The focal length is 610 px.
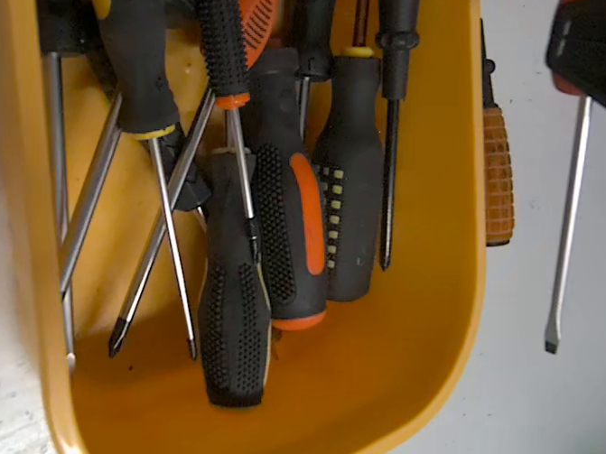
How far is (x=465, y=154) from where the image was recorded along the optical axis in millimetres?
227

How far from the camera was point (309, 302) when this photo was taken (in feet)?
0.72

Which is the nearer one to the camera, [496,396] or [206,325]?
[206,325]

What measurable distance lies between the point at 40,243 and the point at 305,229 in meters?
0.11

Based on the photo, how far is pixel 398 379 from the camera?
0.23 meters

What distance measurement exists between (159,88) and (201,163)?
0.151 feet

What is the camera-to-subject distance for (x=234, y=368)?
0.654ft

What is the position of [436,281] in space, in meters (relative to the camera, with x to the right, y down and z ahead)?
(0.047, 0.018, 0.240)

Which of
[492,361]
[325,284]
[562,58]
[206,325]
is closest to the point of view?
[562,58]

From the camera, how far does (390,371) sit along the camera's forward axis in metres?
0.23

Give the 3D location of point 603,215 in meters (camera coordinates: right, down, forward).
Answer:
(0.191, -0.010, 0.441)

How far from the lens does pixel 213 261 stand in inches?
8.05

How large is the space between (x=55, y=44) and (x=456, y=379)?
0.17 m

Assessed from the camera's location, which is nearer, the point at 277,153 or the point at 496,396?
the point at 277,153

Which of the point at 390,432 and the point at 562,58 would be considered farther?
the point at 390,432

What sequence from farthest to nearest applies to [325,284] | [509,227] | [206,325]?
[509,227] → [325,284] → [206,325]

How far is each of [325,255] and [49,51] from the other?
125 mm

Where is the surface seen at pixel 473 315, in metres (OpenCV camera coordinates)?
(0.057, 0.028, 0.231)

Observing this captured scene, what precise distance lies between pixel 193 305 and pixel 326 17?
0.12m

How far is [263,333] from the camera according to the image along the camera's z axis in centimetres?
20.5

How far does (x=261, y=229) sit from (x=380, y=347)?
0.06 m

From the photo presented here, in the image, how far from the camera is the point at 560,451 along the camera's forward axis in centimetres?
42.7

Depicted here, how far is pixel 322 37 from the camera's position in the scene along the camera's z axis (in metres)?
0.23
